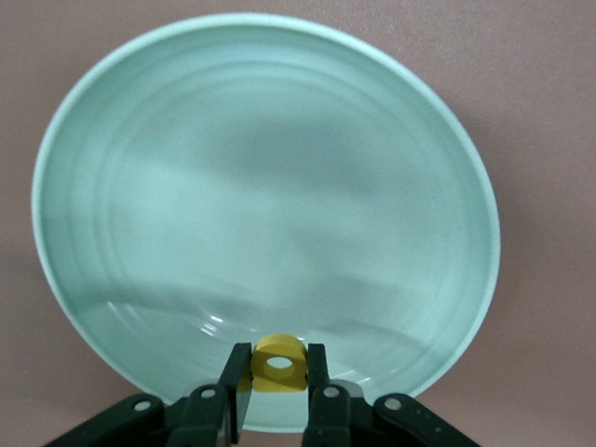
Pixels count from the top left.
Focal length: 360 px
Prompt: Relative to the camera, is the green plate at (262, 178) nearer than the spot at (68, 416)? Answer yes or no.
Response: yes

